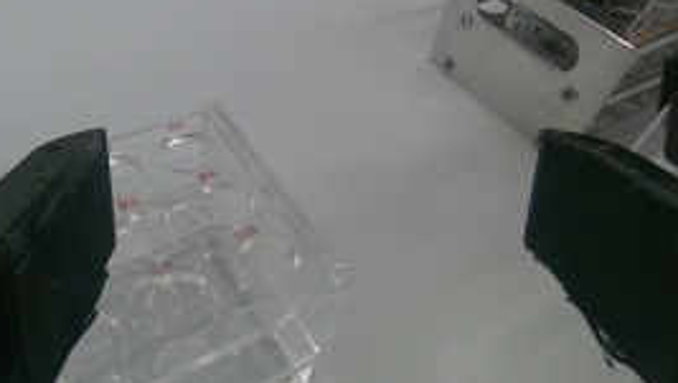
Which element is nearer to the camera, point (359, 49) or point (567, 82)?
point (567, 82)

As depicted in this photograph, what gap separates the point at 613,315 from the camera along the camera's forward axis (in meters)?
0.089

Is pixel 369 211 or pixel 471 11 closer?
pixel 369 211

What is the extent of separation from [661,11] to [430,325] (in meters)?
0.184

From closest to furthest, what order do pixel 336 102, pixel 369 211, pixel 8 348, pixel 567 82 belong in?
pixel 8 348, pixel 369 211, pixel 567 82, pixel 336 102

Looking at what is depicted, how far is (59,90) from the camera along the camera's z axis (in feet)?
0.895

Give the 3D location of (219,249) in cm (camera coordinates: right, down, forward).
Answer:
(-3.3, 1.6, 14.8)

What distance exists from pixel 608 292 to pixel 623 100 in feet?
0.743

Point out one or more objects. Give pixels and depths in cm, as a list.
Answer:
- well rack (209, 277): 14.2 cm
- metal rack (539, 49): 28.9 cm

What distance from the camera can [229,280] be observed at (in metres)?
0.143

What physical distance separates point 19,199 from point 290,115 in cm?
22.6

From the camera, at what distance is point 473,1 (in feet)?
0.991

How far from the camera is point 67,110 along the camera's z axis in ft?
0.865

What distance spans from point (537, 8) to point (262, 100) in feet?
0.471

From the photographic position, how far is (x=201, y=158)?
16.6 cm

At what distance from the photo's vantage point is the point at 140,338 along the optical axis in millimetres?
131

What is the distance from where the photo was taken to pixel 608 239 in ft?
0.292

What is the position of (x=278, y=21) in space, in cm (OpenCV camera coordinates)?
(-4.0, -11.0, 34.8)
